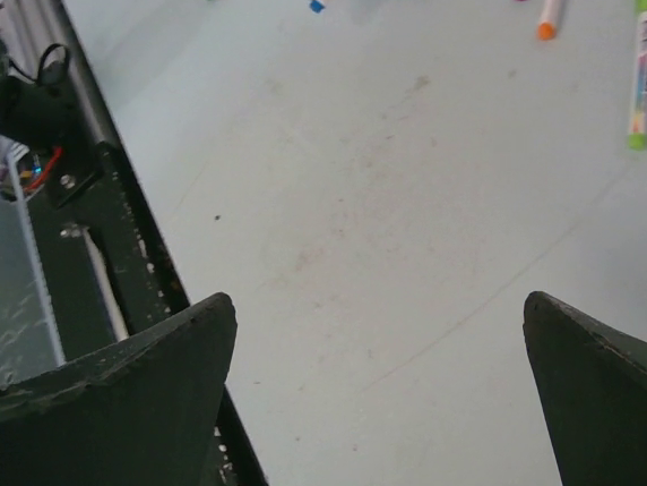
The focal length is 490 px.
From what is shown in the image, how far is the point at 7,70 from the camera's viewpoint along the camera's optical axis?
1.643ft

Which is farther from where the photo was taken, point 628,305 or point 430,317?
point 430,317

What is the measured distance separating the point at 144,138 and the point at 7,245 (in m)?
0.201

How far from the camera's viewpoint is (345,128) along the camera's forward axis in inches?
16.02

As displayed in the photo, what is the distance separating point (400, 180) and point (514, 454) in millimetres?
204

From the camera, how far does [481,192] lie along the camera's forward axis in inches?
13.22

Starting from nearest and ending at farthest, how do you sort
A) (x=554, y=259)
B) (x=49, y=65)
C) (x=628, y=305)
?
1. (x=628, y=305)
2. (x=554, y=259)
3. (x=49, y=65)

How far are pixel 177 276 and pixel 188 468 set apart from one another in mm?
352

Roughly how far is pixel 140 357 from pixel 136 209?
0.432 meters

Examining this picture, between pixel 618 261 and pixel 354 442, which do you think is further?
pixel 354 442

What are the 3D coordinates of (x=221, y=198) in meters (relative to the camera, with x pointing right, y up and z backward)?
(-0.090, 0.039, -0.449)

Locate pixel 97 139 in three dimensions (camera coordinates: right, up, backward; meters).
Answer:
(-0.239, 0.110, -0.550)

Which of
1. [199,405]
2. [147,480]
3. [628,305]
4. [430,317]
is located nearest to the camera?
[147,480]

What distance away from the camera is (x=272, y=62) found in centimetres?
46.8

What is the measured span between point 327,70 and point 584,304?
28.8 centimetres

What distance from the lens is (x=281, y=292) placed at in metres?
0.392

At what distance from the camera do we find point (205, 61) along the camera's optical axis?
0.512 metres

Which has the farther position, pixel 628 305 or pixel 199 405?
pixel 628 305

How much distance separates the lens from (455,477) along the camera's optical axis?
0.293 meters

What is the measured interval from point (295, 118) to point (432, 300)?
0.207 metres

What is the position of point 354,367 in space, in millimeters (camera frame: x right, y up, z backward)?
(23, -88, -345)

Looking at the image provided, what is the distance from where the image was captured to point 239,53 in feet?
1.615

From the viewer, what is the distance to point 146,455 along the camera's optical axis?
0.098 m
